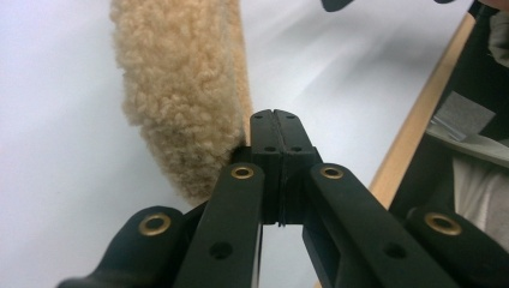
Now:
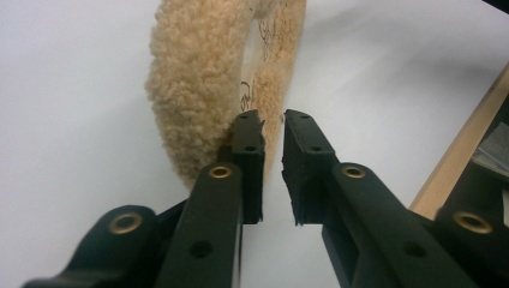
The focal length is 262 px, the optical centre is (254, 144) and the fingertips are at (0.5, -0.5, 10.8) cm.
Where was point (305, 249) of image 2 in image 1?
[284, 249]
